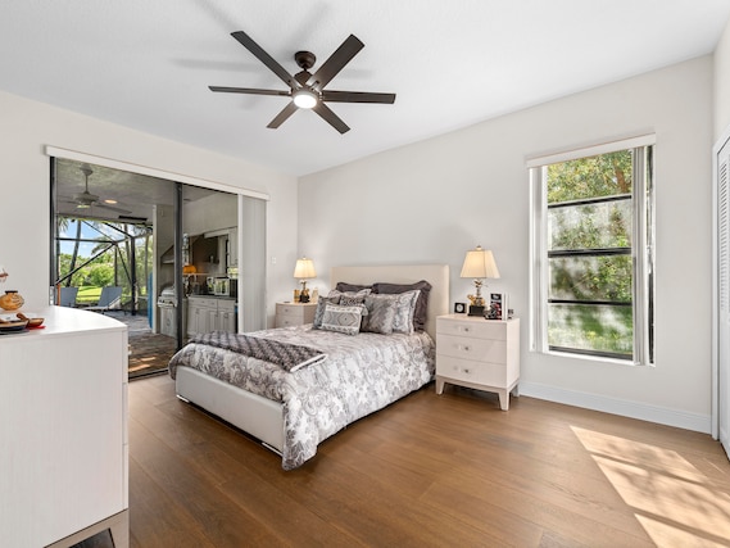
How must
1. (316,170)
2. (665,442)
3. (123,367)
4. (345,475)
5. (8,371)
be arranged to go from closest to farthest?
(8,371)
(123,367)
(345,475)
(665,442)
(316,170)

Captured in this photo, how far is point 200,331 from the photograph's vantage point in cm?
480

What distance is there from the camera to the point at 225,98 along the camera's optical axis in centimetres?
298

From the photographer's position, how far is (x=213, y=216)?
15.6 feet

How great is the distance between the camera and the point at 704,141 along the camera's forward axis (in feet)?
8.23

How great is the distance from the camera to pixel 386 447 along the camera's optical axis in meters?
2.28

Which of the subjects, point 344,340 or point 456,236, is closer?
point 344,340

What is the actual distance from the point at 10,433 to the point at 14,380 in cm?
18

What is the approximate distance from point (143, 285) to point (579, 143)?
17.0 ft

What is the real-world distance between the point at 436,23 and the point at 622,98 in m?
1.80

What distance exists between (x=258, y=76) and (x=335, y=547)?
10.2 ft

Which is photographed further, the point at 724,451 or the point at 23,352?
the point at 724,451

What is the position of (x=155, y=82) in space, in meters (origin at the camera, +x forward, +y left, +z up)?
(2.73, 1.72, 1.57)

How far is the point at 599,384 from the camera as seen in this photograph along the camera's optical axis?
2903 mm

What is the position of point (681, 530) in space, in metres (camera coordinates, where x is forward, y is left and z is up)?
(1.55, -1.43, -1.16)

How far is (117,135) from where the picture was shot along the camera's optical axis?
3.46m

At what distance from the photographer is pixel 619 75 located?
274cm

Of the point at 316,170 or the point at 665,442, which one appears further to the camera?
the point at 316,170

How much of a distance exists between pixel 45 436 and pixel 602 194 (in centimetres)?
396

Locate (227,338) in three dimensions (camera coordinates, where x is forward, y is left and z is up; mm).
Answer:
(2939, 1211, -565)

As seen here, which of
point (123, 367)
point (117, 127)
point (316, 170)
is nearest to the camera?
point (123, 367)

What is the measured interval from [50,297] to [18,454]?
261 cm

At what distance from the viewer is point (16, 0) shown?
189 cm
